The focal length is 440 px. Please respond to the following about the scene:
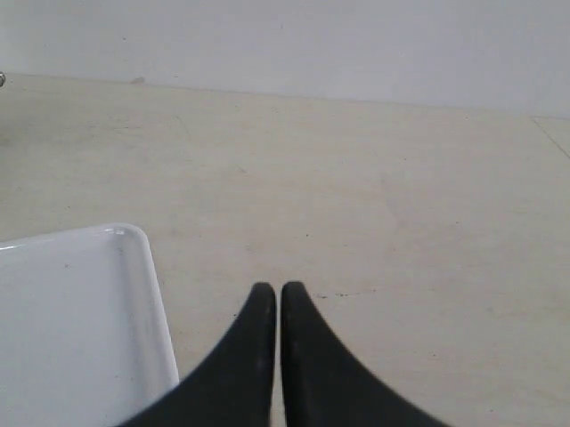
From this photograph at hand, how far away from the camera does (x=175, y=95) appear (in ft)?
2.137

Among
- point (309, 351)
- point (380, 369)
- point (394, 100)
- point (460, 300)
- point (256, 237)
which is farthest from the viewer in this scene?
point (394, 100)

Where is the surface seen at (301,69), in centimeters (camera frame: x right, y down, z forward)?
(2.6, -18.4, 64.9)

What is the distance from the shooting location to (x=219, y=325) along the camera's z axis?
0.322 metres

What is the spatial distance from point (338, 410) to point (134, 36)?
659 millimetres

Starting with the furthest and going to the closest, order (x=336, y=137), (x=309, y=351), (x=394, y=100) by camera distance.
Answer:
(x=394, y=100)
(x=336, y=137)
(x=309, y=351)

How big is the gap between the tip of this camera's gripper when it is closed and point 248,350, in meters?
0.039

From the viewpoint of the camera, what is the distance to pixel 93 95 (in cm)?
62.9

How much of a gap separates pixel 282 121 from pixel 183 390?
55.4 cm

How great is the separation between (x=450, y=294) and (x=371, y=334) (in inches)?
3.28

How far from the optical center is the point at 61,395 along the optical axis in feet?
0.891

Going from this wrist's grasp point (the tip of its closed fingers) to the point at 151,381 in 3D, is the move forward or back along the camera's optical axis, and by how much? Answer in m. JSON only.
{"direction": "forward", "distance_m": 0.163}

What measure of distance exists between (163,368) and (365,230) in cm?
22.1

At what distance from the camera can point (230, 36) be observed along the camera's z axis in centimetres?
62.3

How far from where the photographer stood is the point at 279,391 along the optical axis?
69 mm

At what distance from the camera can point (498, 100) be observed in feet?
2.194

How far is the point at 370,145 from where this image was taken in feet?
1.858

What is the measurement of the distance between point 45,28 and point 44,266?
1.397ft

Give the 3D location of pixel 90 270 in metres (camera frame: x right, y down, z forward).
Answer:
(-0.156, 0.062, 0.357)

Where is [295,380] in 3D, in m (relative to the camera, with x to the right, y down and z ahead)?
(0.002, 0.033, 0.079)

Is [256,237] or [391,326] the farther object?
[256,237]

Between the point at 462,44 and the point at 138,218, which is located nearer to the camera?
the point at 138,218

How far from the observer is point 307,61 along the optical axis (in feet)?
2.102

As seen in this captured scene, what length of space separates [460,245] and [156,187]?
0.306m

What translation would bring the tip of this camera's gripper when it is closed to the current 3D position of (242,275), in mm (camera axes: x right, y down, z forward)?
(-33, 36, 244)

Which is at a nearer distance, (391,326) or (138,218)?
(391,326)

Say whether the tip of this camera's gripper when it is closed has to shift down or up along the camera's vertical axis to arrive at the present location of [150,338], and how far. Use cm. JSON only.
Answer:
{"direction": "down", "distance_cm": 6.9}
